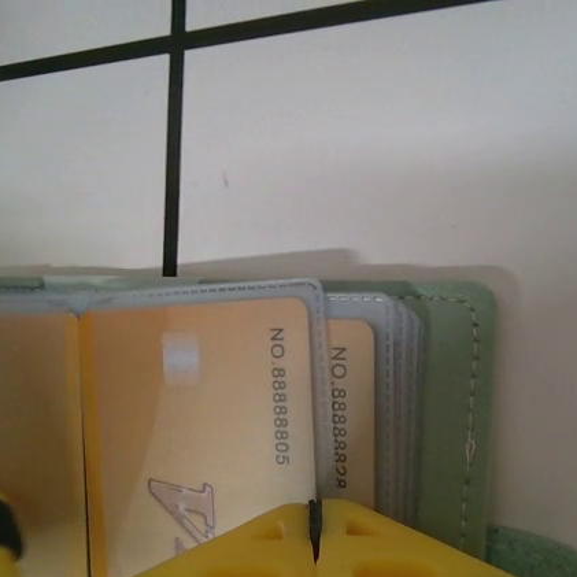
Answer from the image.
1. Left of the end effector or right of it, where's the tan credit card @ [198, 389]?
It's left for the tan credit card @ [198, 389].
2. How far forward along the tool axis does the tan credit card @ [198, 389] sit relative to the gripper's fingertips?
0.018 meters forward.
